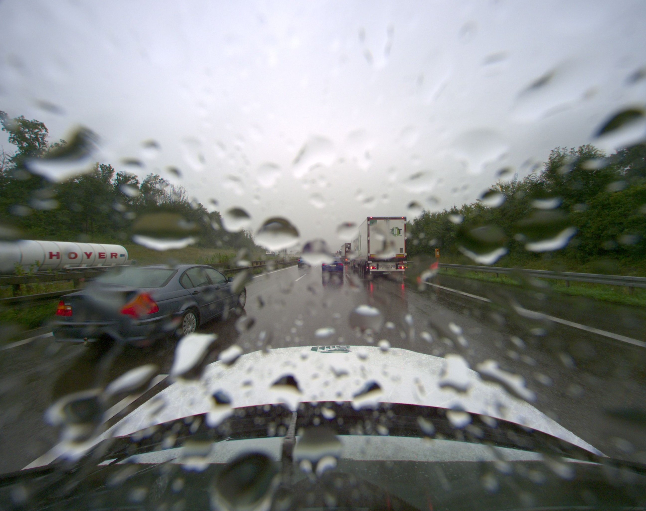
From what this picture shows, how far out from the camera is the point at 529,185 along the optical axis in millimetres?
15526

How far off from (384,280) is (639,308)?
3319cm

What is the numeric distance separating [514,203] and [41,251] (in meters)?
33.8

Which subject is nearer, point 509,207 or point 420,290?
point 420,290

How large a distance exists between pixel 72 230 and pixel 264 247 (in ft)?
163

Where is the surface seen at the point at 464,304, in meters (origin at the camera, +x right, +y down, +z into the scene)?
(4.07, 1.49, 7.19)

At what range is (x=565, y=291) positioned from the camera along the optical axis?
29.7 ft

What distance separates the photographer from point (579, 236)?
1270cm

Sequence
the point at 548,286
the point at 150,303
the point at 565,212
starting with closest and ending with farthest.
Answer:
1. the point at 150,303
2. the point at 548,286
3. the point at 565,212

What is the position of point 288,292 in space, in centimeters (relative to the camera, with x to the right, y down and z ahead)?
(-669, 661, 4176)

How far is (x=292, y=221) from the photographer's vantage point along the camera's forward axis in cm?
4186

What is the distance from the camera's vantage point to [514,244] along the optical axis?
17406 millimetres

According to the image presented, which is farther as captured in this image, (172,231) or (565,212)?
(172,231)

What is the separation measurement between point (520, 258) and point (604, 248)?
5084 millimetres

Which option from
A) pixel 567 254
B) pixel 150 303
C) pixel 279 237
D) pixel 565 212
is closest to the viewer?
pixel 150 303

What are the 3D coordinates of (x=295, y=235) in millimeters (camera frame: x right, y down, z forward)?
(-5613, -3145, 42192)

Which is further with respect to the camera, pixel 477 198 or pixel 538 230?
pixel 477 198

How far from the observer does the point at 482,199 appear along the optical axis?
23774mm

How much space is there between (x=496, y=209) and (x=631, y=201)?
8.49m

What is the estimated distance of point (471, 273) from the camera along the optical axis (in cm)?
1750

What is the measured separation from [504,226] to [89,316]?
22122 mm

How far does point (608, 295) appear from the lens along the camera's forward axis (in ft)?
25.3

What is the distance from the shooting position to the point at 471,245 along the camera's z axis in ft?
70.5
